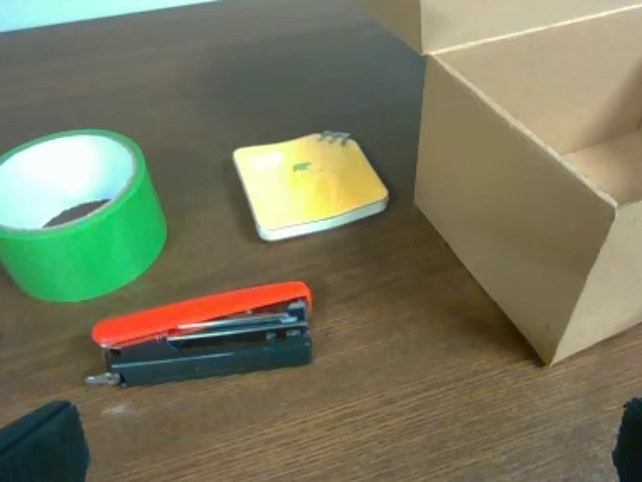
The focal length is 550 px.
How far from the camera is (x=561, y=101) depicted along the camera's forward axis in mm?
333

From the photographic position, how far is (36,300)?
0.305 m

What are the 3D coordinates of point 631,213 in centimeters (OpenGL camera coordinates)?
(11.1, 1.0, -18.8)

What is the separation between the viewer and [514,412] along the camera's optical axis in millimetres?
243

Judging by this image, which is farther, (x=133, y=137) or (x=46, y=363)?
(x=133, y=137)

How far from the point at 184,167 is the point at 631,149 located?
0.311 m

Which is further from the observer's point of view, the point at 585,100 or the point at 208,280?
the point at 585,100

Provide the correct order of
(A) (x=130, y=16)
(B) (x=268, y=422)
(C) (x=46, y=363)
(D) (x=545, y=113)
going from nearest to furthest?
1. (B) (x=268, y=422)
2. (C) (x=46, y=363)
3. (D) (x=545, y=113)
4. (A) (x=130, y=16)

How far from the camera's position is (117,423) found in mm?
252

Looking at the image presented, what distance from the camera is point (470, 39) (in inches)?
10.95

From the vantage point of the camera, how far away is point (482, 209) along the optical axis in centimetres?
26.7

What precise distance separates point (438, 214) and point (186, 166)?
0.580 feet

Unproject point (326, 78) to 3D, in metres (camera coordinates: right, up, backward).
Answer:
(0.005, 0.136, -0.455)

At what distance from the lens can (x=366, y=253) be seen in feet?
1.033

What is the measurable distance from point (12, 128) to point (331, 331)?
0.307m

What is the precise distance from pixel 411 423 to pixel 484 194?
113mm

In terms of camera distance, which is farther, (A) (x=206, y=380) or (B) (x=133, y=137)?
(B) (x=133, y=137)

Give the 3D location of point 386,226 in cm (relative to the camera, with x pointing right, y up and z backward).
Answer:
(4.0, 0.9, -32.9)

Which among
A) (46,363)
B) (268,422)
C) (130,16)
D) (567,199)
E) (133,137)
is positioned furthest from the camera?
(130,16)

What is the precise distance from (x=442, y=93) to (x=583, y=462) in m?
0.182

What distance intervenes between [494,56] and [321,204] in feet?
0.421

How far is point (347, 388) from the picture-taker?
0.256 m

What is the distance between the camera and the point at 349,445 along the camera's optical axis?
238mm
